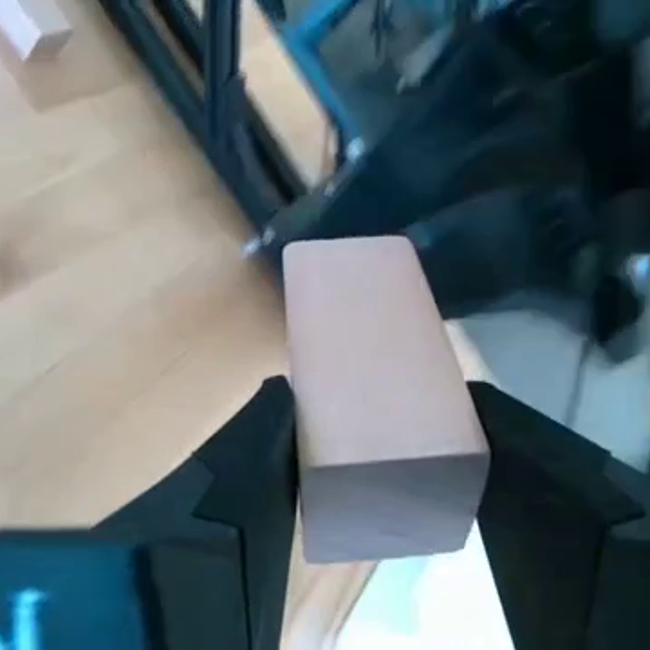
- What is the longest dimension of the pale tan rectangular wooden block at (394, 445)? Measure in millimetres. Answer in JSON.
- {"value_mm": 66}
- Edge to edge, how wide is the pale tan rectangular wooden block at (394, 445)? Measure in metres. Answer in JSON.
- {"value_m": 0.028}
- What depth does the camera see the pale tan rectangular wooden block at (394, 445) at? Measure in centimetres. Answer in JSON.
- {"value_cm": 8.9}
